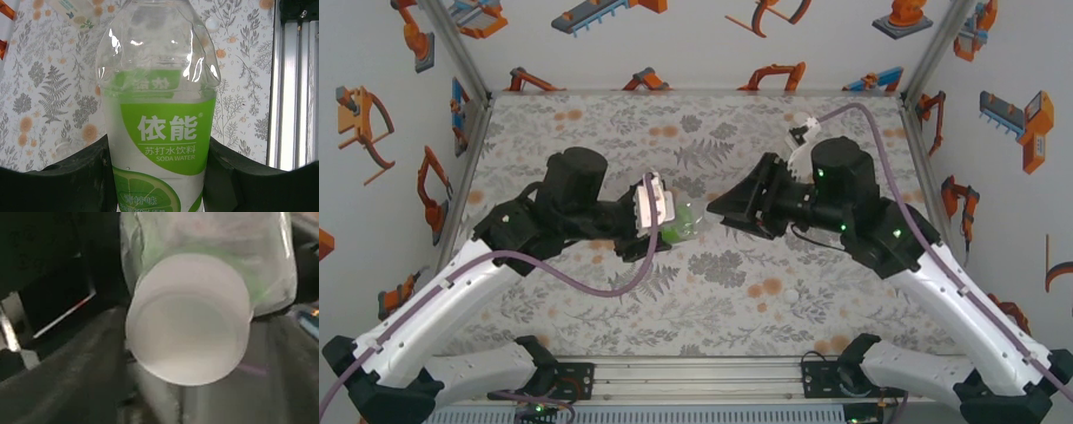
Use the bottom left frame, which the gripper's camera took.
Q1. How far should the jaws open to grab the white cap at (186,324)?
A1. 0.030 meters.

Q2. What's the camera depth reading for the white cap at (186,324)?
A2. 0.135 meters.

